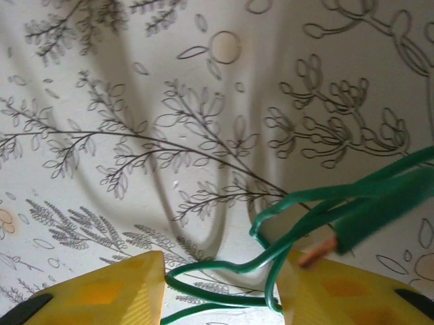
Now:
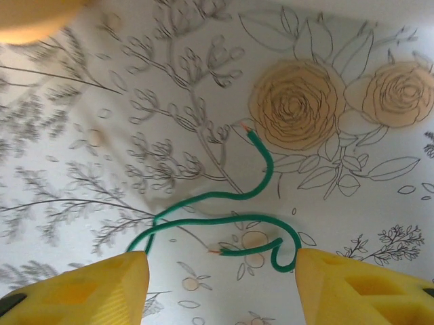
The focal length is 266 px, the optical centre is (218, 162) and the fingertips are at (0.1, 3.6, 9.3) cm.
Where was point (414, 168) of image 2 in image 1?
out of view
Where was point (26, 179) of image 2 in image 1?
[94, 93]
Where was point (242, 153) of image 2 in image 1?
out of view
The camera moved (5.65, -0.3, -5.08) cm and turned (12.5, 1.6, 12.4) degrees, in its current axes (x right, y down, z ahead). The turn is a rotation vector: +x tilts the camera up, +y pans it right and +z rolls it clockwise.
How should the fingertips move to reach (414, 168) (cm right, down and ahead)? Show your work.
In image 1: out of view, so can't triangulate
Estimated depth ≈ 11.0 cm
Right of the camera = (x − centre x) × depth / focal length = (414 − 218) × 11.0 / 266 = 8.1 cm
Down from the camera = (y − centre y) × depth / focal length = (168 − 162) × 11.0 / 266 = 0.2 cm
From the fingertips = (right, down, depth) − fingertips = (8.1, 0.2, 11.0) − (0.1, 3.6, 9.3) = (8.0, -3.4, 1.7) cm
Would closing now pinch that exact spot? no
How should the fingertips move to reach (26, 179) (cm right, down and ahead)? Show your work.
In image 1: (94, 93)
Lens distortion: small
Without the rotation = (94, 93) rotated by (-12.5, -1.6, -12.4) degrees = (82, 180)
Parallax in x = 82 − 26 = 56 px
Pixels from centre = 82 − 218 = -136 px
Depth = (focal length × move right − pixels from centre × move ahead) / parallax = (266 × 5.65 − (-136) × (-5.08)) / 56 = (1502.9 − 690.88) / 56 = 812.02 / 56 = 14.5 cm
Right of the camera ≈ -10.7 cm
Down from the camera ≈ 0.9 cm
From the fingertips = (right, down, depth) − fingertips = (-10.7, 0.9, 14.5) − (0.1, 3.6, 9.3) = (-10.8, -2.7, 5.2) cm
Would closing now pinch that exact spot? no
